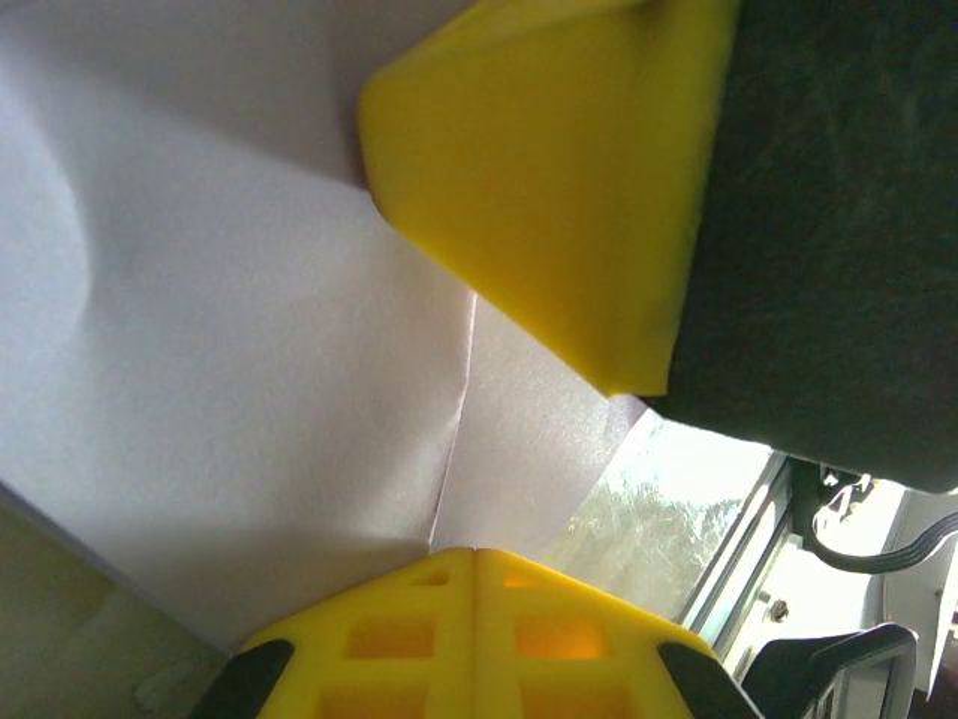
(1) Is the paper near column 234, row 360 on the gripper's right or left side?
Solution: Left
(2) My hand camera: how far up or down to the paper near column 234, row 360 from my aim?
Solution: Up 4.5cm
